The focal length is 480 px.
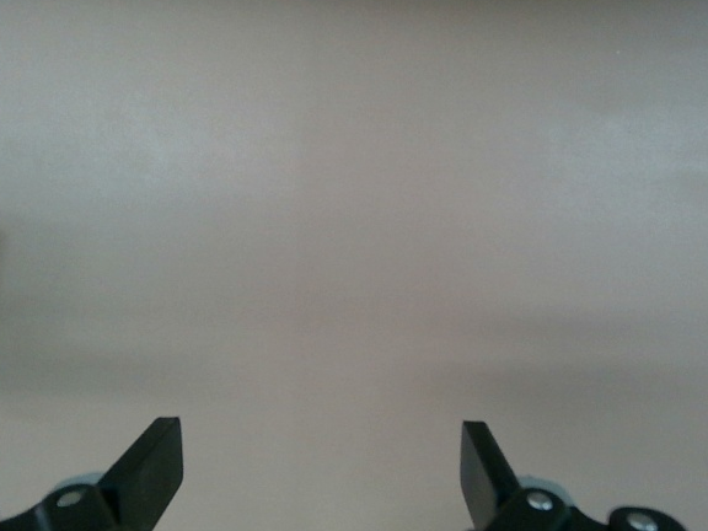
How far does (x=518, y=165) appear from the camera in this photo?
557mm

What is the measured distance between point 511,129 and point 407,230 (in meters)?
0.170

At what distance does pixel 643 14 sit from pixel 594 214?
0.771ft

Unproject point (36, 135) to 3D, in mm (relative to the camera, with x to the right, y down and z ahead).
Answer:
(-380, -155, 565)

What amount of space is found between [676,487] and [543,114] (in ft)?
1.613

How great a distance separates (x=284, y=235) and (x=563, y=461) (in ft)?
1.462

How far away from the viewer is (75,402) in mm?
598

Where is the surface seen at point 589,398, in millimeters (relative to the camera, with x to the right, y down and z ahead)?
(290, 165, 583)

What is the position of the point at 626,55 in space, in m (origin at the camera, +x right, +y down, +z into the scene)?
(0.316, -0.243, 0.541)

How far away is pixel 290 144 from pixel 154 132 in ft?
0.535

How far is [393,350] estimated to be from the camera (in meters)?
0.582

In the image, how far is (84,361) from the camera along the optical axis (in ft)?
1.943

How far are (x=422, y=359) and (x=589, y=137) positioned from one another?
0.330 meters

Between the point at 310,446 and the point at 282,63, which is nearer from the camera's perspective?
the point at 282,63

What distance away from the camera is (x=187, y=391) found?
0.593 meters

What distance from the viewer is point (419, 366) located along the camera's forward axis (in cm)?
58.3

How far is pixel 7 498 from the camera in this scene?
612 mm

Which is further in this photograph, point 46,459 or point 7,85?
point 46,459

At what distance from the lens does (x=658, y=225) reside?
56.0 cm

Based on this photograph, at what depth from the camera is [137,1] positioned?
1.795ft

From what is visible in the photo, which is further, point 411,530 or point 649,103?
point 411,530
